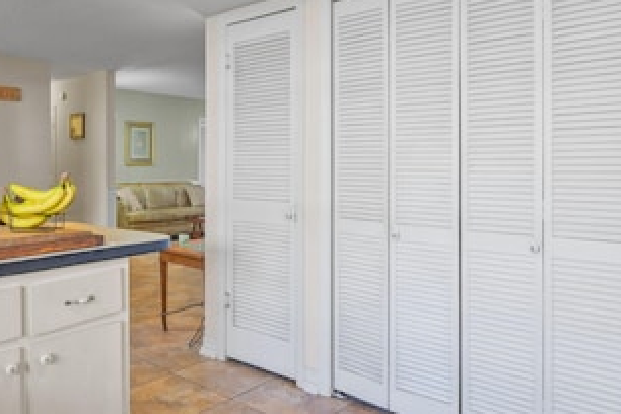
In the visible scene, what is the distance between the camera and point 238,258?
3.07 meters

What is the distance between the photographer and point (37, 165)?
213 inches

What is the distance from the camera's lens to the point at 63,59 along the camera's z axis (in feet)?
17.8

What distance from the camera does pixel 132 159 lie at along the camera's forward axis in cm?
841

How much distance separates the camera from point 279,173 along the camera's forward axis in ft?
9.45

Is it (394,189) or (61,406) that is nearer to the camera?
(61,406)

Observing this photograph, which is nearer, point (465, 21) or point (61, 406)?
point (61, 406)

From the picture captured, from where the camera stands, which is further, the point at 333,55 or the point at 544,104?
the point at 333,55

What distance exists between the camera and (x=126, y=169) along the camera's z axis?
8.32 m

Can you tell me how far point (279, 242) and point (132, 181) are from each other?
6.24m

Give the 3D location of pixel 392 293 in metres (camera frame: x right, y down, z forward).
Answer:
(0.34, 0.39, 2.63)

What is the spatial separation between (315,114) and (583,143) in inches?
44.3

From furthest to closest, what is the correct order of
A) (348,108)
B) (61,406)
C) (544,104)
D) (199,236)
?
(199,236) > (348,108) > (544,104) > (61,406)

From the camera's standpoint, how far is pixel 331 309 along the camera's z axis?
9.21ft

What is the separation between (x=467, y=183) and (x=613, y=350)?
2.43ft

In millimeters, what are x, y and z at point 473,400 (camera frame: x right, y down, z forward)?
(626, 788, 2468)

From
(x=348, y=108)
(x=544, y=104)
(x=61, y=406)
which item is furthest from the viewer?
(x=348, y=108)

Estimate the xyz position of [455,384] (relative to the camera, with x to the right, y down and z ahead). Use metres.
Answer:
(0.57, 0.74, 2.50)

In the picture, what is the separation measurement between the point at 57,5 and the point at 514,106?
309 centimetres

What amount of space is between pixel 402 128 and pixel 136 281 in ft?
11.2

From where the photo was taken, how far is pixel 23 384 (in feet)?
4.93

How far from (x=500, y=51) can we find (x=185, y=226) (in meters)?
6.59

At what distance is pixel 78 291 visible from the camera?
1650 millimetres
